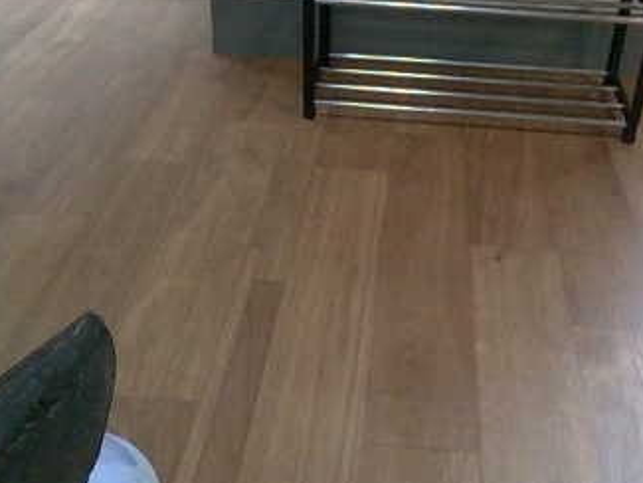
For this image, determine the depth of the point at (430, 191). About 101.6 cm from the camera.
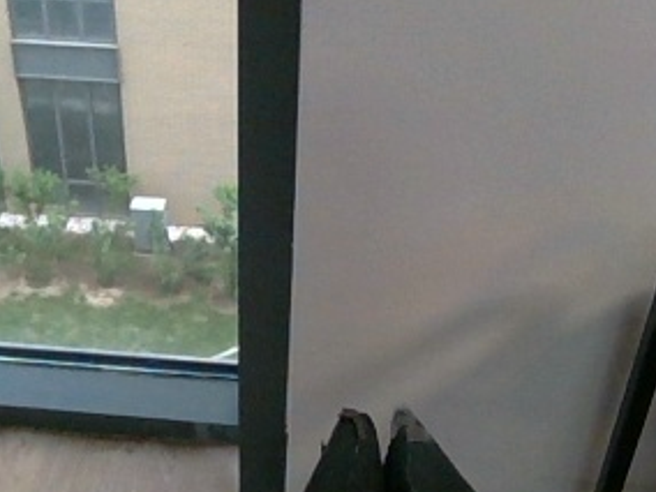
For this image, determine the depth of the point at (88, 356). About 106.7 cm from the camera.
